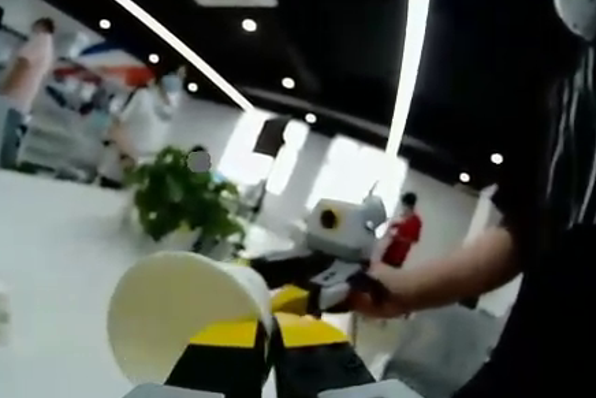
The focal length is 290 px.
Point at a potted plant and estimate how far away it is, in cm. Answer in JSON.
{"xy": [177, 199], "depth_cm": 72.5}
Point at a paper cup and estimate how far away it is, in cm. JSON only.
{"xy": [177, 293], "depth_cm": 10.8}
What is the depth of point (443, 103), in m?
3.261
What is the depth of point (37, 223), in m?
0.586
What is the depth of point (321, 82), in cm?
430.4
